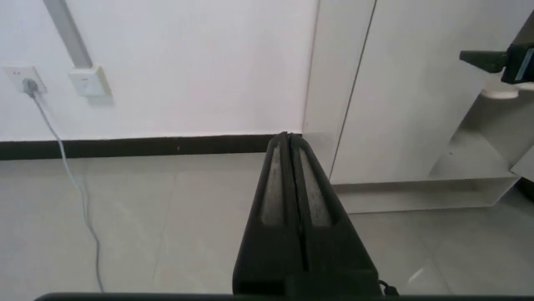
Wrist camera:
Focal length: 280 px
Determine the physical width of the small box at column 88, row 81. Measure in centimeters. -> About 5.5 cm.
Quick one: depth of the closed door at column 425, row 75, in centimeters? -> About 33.6 cm.
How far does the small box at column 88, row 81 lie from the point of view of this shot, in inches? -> About 19.2 in.
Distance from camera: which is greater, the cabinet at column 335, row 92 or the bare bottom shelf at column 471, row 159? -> The bare bottom shelf.
